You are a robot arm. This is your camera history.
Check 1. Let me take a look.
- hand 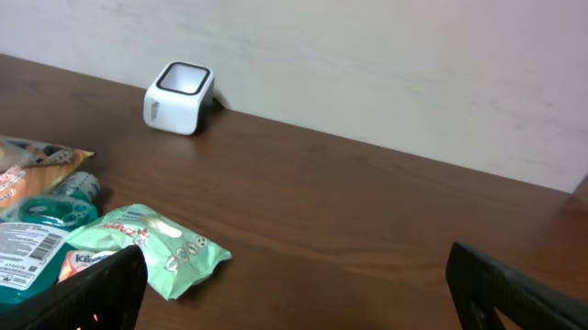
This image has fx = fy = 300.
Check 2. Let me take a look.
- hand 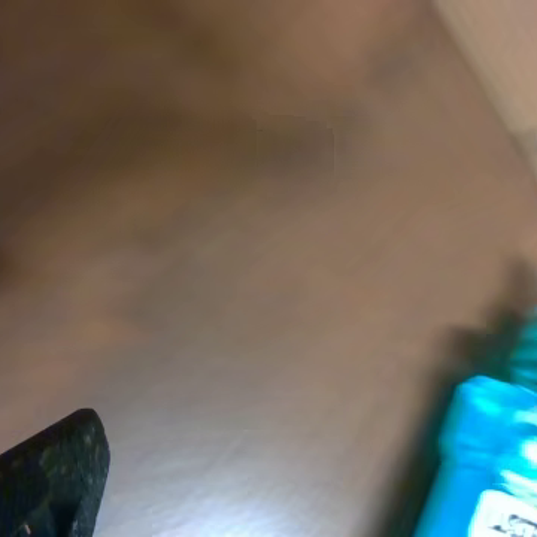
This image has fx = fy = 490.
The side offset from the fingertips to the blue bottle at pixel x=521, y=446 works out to 2.7 inches to the right.
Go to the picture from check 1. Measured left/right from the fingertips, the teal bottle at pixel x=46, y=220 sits 8.1 inches to the left.
